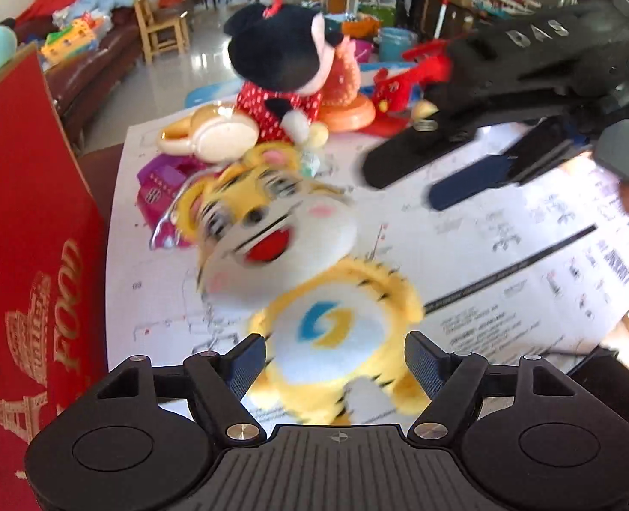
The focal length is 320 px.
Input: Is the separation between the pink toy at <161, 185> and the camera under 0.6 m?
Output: yes
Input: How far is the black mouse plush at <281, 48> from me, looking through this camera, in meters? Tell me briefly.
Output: The black mouse plush at <281, 48> sits about 0.231 m away.
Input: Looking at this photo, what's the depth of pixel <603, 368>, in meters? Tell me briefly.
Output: That's 0.191 m.
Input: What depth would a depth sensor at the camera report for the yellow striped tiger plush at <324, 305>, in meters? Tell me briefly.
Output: Estimated at 0.160 m.
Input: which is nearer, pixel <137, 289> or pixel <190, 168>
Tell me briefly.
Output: Pixel <137, 289>, it seems.
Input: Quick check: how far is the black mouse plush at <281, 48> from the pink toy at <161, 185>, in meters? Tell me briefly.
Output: About 0.171 m, straight-line.
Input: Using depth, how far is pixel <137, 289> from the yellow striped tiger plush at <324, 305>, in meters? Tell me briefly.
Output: It comes to 0.185 m.
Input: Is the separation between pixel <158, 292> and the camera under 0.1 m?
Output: no
